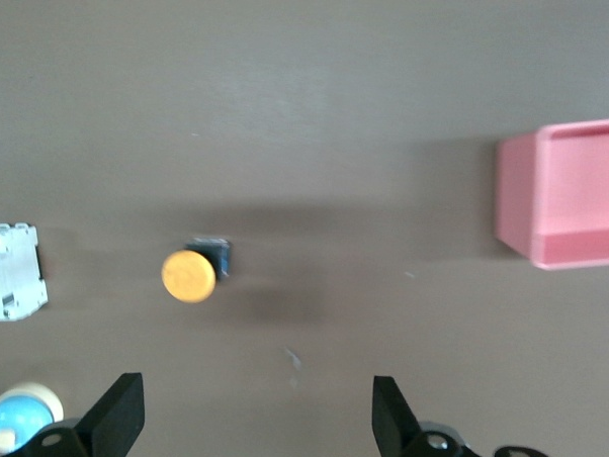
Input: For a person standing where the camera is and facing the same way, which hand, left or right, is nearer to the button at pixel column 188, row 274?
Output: left
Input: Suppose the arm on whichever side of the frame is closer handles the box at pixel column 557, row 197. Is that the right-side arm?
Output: yes
